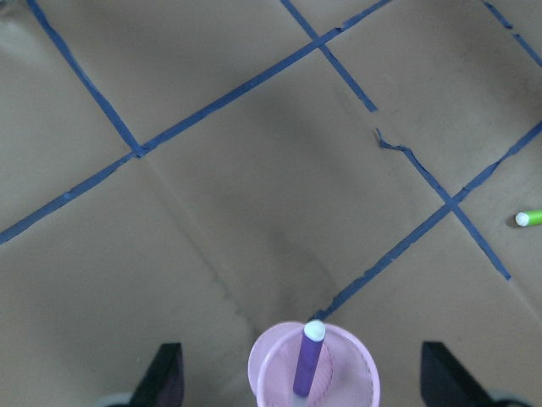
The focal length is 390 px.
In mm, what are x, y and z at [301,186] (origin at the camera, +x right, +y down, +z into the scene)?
(29, -18, 410)

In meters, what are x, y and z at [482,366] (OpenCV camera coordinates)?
(0.211, 0.166, 0.397)

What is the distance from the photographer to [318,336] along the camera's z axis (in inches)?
10.54

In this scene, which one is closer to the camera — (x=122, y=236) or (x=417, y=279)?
(x=122, y=236)

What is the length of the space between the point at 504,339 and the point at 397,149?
0.23 metres

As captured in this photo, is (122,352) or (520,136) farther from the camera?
(520,136)

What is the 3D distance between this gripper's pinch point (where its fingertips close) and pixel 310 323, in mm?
118

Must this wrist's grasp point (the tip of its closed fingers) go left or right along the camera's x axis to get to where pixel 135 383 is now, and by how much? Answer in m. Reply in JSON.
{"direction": "left", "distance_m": 0.135}

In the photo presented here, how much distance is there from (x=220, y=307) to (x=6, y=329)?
0.606 feet

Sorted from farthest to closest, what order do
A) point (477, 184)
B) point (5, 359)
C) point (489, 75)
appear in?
point (489, 75)
point (477, 184)
point (5, 359)

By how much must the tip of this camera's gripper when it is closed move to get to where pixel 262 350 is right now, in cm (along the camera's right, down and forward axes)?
(-2.3, 7.0, 18.1)

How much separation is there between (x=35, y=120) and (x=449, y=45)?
475mm

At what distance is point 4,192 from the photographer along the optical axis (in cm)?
36.3

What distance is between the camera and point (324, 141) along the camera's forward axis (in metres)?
0.43

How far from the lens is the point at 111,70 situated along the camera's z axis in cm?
40.6

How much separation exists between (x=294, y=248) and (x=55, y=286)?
0.22m

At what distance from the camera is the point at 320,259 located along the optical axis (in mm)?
395

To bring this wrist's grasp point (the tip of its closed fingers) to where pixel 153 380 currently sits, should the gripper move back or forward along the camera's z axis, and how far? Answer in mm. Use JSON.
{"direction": "back", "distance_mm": 43}

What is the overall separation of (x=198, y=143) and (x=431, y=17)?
1.101 ft

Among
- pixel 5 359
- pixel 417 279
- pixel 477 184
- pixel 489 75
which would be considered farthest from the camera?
pixel 489 75

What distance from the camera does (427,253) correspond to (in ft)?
1.36

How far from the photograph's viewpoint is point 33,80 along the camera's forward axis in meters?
0.39

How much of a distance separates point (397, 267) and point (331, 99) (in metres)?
0.20

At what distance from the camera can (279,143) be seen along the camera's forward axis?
16.43 inches

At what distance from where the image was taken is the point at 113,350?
1.139 ft

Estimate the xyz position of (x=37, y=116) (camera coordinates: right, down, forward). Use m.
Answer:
(-0.233, -0.085, 0.384)
